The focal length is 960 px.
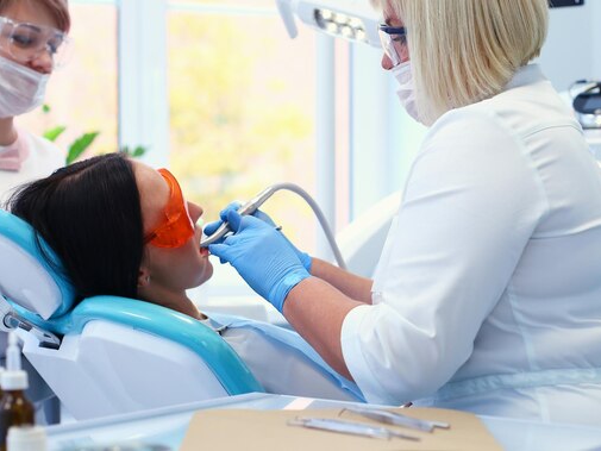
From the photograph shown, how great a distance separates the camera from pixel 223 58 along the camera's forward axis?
15.1ft

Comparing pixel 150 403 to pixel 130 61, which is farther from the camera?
pixel 130 61

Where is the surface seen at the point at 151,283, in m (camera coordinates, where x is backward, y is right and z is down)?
(-1.80, -0.28, 0.11)

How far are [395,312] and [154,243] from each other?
624 mm

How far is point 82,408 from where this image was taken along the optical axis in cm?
167

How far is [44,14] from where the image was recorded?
218 centimetres

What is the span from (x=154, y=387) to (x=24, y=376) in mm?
694

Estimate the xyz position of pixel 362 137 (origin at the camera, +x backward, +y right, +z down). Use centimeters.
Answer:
(-444, 28, -41)

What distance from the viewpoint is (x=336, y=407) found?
1181mm

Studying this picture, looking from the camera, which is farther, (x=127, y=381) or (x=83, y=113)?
(x=83, y=113)

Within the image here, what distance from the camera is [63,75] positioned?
4244 mm

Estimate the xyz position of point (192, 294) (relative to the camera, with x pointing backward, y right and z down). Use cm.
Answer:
(-353, -40, 25)

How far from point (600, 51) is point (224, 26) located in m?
1.81

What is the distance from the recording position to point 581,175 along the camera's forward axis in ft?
4.32

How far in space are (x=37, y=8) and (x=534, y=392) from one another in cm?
144

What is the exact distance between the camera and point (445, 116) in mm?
1335

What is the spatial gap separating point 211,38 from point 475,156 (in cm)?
340

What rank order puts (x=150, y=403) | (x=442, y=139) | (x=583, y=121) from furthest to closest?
1. (x=583, y=121)
2. (x=150, y=403)
3. (x=442, y=139)

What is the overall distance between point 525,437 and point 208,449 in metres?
0.35

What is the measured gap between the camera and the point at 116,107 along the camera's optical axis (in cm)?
421

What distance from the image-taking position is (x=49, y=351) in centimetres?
162

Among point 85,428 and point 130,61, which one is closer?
point 85,428

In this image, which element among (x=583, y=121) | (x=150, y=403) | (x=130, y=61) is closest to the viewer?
(x=150, y=403)
